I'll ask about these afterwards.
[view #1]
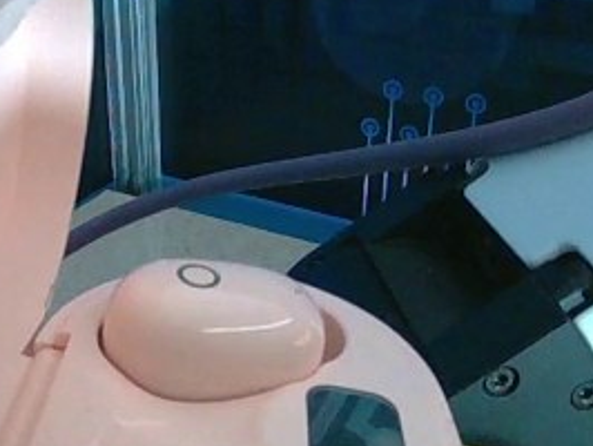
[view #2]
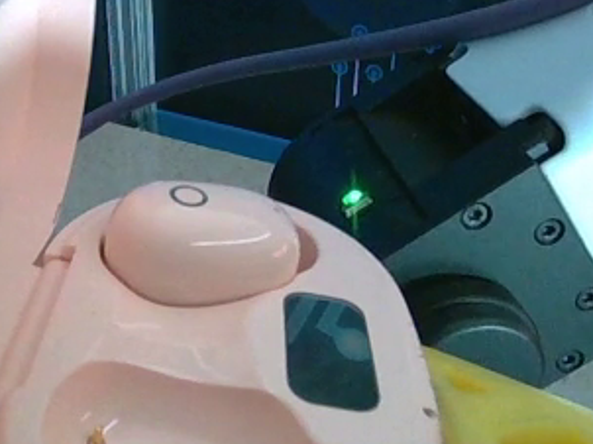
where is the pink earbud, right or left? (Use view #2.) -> Left.
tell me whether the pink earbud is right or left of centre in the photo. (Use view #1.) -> Left.
